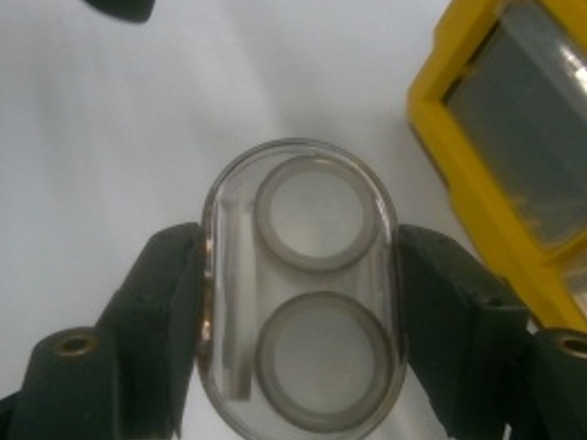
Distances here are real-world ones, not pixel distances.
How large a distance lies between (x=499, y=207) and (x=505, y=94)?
0.062 metres

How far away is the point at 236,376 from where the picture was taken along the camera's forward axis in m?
0.075

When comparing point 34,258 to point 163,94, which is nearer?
point 34,258

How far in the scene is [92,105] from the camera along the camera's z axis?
0.262 metres

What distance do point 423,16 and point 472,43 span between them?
0.510 feet

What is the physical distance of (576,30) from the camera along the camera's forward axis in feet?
0.738

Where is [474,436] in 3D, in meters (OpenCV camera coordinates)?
(0.028, 0.033, 0.076)

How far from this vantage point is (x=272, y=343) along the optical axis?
7.6 centimetres

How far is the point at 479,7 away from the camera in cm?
26.2

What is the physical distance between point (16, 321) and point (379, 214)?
0.555 ft

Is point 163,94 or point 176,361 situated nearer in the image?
point 176,361

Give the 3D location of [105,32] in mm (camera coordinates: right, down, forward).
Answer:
(-119, -119, 298)

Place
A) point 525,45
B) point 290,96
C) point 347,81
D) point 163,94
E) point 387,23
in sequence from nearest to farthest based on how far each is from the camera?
point 525,45 < point 163,94 < point 290,96 < point 347,81 < point 387,23

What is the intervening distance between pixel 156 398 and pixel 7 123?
22.8cm

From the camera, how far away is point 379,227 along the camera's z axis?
88mm

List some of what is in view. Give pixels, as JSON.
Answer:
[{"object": "small clear case", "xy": [299, 294]}]

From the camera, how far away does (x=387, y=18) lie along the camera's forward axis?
15.69 inches

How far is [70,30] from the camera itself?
289 millimetres
